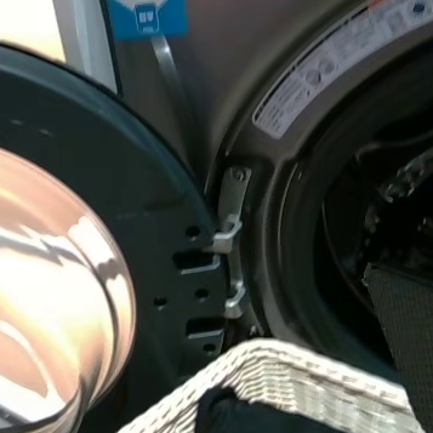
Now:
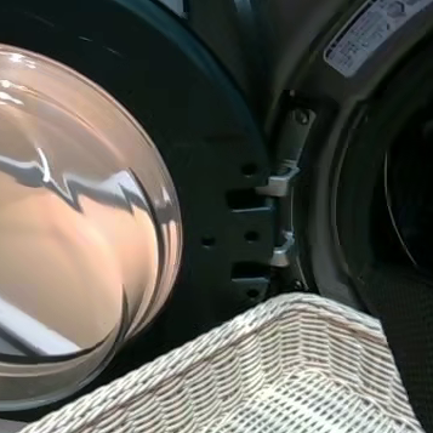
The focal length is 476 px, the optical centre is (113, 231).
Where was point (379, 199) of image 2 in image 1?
[320, 248]
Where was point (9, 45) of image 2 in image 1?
out of view
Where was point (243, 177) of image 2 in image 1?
[188, 240]
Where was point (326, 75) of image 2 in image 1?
[257, 136]
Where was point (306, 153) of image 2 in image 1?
[246, 207]
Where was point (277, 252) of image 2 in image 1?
[229, 305]
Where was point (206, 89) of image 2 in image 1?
[142, 161]
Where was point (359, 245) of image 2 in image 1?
[306, 292]
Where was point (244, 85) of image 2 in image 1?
[180, 147]
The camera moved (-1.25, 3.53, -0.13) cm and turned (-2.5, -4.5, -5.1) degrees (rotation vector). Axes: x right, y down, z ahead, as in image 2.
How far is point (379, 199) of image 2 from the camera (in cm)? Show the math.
Match in image 1: (320, 248)
Lens distortion: small
Corrected for the turn = (320, 248) rotated by (2.5, 4.5, 5.1) degrees = (364, 248)
Shift in y = 248 - 199 = 49 px
Pixels from centre = 248 - 231 = 17 px
Depth = (focal length * move down - pixels from centre * move ahead) / shift = (476 * 3.53 - 17 * (-0.13)) / 49 = (1680.28 - (-2.21)) / 49 = 1682.49 / 49 = 34.3 cm
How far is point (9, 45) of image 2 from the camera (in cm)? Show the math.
Match in image 1: out of view, so can't triangulate
Depth by eye: about 29.4 cm
